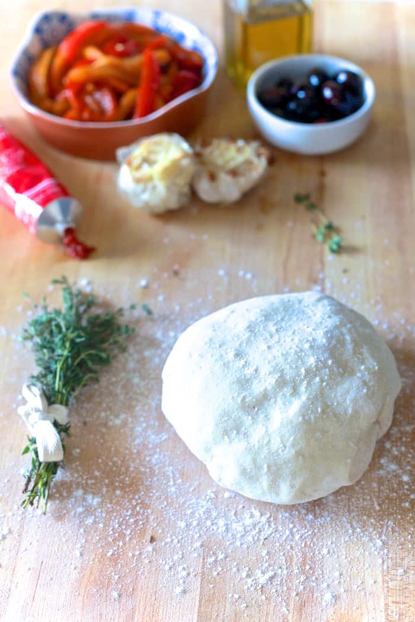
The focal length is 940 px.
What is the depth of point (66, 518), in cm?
66.3
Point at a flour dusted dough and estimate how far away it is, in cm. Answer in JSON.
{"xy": [281, 394], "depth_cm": 64.3}
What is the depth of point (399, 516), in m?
0.66
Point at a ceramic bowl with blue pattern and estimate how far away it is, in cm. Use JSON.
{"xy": [112, 130], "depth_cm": 80.8}
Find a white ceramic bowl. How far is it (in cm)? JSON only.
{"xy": [307, 131], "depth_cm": 80.6}
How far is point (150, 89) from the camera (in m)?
0.82
